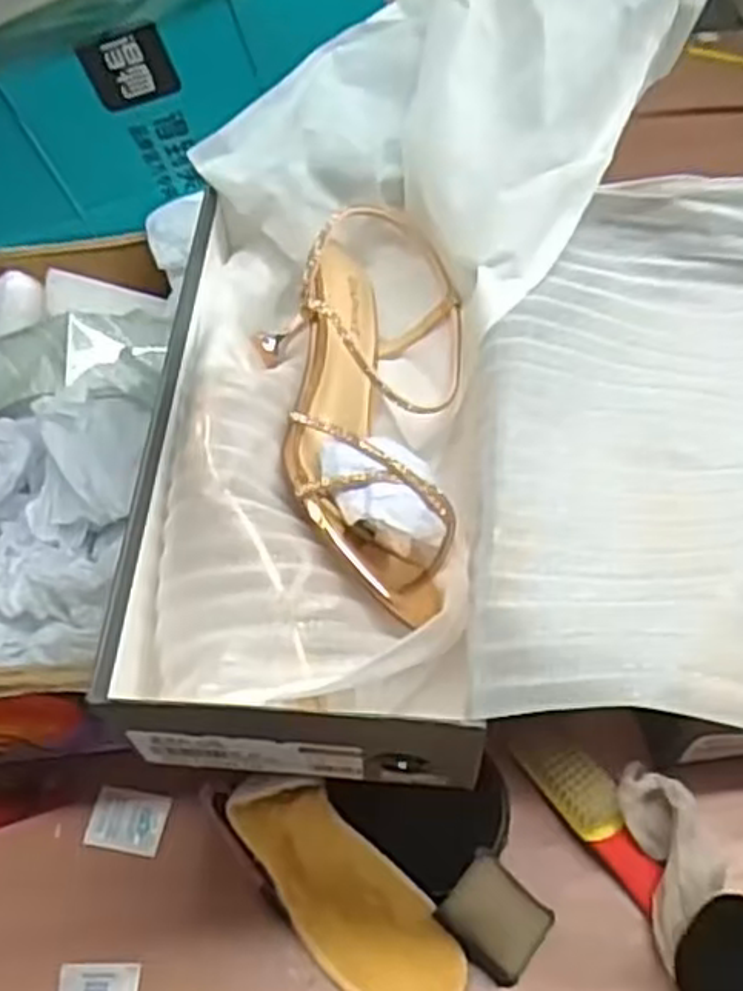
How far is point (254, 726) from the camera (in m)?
0.440
